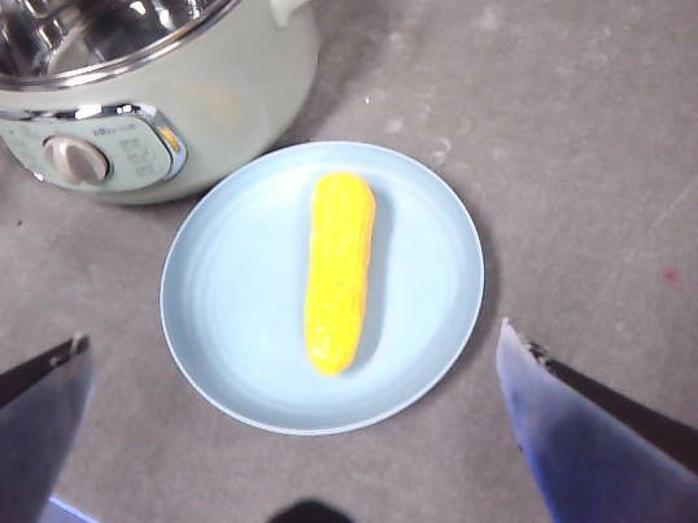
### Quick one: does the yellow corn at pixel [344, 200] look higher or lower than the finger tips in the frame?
higher

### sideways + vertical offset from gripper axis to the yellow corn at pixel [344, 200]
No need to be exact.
0.03 m right / 0.04 m down

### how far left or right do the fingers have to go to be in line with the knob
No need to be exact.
0.14 m left

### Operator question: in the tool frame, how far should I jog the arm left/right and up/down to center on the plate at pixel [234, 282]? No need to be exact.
0.04 m left / 0.09 m down

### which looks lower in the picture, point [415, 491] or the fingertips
point [415, 491]

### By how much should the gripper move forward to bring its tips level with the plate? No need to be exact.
0.24 m

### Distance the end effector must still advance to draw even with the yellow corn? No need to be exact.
0.23 m

